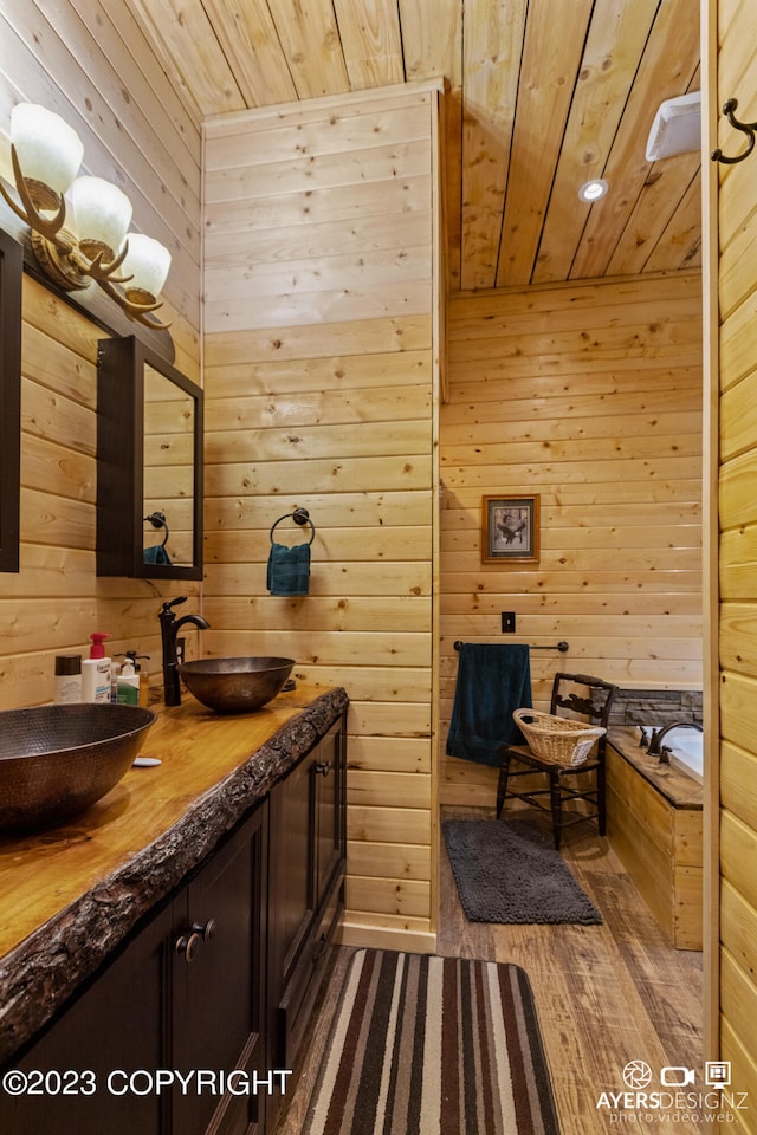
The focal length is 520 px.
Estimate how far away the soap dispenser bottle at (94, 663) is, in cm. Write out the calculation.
Opposite edges: (96, 632), (96, 703)
Physical size ≈ 16.2 cm
Size in the image = 703 − 632 = 71 px
Distance = focal length × physical size / size in the image = 520 × 16.2 / 71 = 118.6 cm
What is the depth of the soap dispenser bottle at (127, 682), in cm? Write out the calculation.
Opposite edges: (128, 651), (127, 705)
Physical size ≈ 13.6 cm
Size in the image = √((128 − 127)² + (705 − 651)²) = 54 px
Distance = focal length × physical size / size in the image = 520 × 13.6 / 54 = 131.0 cm
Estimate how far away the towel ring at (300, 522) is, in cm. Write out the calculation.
Opposite edges: (269, 530), (315, 530)
Physical size ≈ 17.1 cm
Size in the image = 315 − 269 = 46 px
Distance = focal length × physical size / size in the image = 520 × 17.1 / 46 = 193.3 cm
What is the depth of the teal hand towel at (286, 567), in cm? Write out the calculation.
Opposite edges: (285, 545), (285, 597)
Physical size ≈ 18.6 cm
Size in the image = 597 − 545 = 52 px
Distance = focal length × physical size / size in the image = 520 × 18.6 / 52 = 186.0 cm
